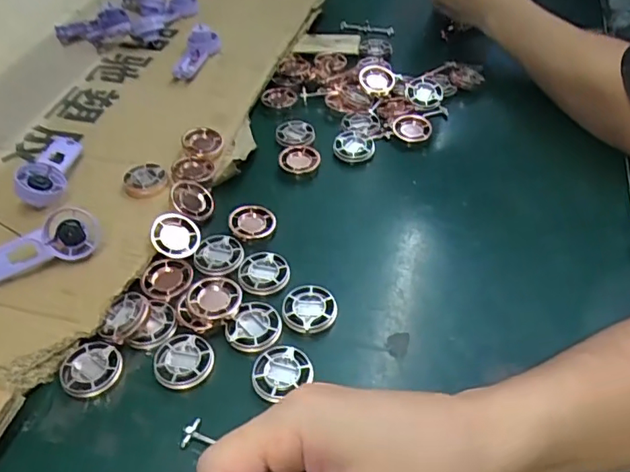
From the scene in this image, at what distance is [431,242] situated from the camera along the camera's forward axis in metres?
0.446

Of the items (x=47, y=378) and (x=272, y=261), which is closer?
(x=47, y=378)

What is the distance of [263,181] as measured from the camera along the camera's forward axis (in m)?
0.499

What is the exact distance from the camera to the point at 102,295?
40.4 cm

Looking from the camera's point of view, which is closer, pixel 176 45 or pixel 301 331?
pixel 301 331

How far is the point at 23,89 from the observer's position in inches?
23.96

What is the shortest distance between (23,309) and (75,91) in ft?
0.976

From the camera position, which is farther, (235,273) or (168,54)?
(168,54)

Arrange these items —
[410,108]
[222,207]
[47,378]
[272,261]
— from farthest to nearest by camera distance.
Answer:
1. [410,108]
2. [222,207]
3. [272,261]
4. [47,378]

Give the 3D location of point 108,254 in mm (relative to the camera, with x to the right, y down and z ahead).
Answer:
(-166, 15, 434)

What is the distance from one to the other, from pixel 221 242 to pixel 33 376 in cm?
16.4

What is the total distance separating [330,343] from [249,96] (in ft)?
1.017

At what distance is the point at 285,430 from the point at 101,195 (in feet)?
1.131

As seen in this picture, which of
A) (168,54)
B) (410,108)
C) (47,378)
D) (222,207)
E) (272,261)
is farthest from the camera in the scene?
(168,54)

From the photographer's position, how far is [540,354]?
376 mm

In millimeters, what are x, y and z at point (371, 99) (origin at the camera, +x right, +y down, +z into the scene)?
(61, -148, 584)

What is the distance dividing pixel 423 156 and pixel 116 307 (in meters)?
0.316

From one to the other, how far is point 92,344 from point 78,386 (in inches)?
1.23

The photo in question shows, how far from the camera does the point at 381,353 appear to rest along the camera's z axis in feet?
1.235

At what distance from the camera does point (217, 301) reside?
393 millimetres

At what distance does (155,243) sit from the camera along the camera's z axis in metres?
0.431

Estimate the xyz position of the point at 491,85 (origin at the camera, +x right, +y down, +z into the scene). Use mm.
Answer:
(200, -170, 611)

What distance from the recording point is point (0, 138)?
556 mm
